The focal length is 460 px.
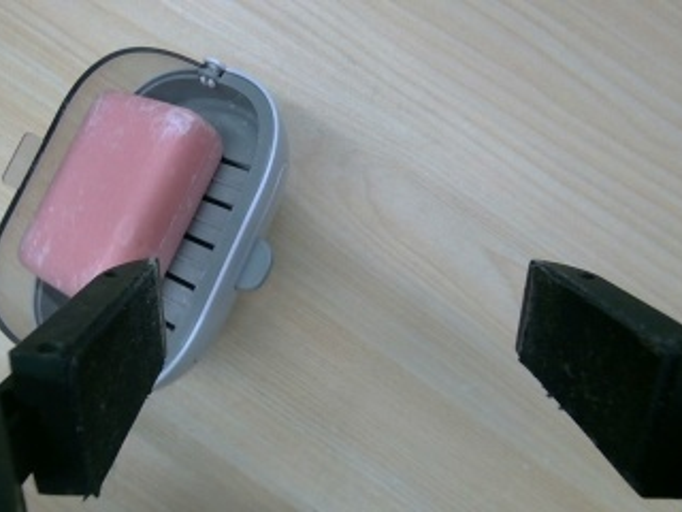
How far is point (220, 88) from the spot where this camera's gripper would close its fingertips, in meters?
0.107

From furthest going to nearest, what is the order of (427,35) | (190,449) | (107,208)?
(427,35) → (190,449) → (107,208)

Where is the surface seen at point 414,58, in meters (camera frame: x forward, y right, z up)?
(0.234, 0.036, 0.098)

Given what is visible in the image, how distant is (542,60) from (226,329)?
0.675 feet

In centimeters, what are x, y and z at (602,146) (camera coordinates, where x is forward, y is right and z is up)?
(24.1, 12.9, 5.5)

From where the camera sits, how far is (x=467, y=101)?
0.773 feet

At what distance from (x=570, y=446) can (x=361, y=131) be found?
7.10 inches

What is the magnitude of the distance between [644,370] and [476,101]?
19.2cm

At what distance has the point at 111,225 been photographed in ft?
0.524

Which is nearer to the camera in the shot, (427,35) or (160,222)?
(160,222)

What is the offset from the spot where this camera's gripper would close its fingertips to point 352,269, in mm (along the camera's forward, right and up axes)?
(109, 6, 0)

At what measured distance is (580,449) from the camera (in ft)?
0.748

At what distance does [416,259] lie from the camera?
0.742ft

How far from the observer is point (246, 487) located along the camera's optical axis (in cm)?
20.8

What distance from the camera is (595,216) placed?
0.238m

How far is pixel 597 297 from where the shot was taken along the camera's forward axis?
0.080 m

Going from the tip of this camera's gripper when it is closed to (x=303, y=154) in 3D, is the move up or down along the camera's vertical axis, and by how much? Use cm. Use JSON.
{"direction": "up", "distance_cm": 5.6}

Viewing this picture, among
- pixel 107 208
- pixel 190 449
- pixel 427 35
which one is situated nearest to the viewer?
pixel 107 208

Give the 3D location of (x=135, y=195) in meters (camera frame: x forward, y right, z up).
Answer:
(0.161, -0.074, 0.022)

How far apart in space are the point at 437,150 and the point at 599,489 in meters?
0.178

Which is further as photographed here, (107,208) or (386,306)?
(386,306)

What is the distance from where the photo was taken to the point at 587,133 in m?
0.241

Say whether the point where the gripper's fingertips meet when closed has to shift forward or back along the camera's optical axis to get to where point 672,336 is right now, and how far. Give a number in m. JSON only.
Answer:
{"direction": "back", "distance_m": 0.043}

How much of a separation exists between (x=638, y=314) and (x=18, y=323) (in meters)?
0.190

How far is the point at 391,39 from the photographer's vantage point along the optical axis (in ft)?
0.767

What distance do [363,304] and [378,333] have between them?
16 mm

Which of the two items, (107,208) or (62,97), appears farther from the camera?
(62,97)
